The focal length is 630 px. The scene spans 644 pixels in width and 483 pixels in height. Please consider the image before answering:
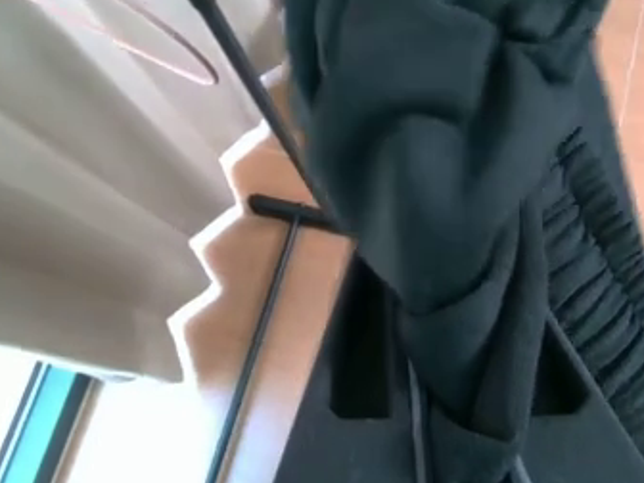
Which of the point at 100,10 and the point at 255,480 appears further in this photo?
the point at 255,480

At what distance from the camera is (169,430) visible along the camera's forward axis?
1273 millimetres

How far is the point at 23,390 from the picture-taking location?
129.6cm

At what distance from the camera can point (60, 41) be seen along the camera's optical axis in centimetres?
81.7

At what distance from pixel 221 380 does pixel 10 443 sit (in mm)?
429

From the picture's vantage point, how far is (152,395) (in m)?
1.31

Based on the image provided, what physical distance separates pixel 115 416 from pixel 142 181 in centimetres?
53.5

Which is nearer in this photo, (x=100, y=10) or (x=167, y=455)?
(x=100, y=10)

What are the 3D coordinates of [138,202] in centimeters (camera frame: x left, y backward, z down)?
(30.7, -108.2, -6.6)

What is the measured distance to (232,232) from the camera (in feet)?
4.57

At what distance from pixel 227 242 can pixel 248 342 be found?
0.756ft

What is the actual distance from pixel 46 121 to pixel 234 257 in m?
0.59

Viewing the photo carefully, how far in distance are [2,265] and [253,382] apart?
0.56 meters

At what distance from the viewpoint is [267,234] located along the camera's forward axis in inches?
53.98

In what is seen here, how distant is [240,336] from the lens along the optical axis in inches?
51.47

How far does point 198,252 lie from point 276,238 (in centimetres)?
16.7

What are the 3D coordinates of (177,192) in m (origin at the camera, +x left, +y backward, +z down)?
(0.266, -1.181, -0.090)

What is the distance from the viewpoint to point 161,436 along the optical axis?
4.178ft

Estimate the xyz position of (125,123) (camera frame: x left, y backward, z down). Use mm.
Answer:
(298, -982, -180)

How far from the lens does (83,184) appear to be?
94.0cm
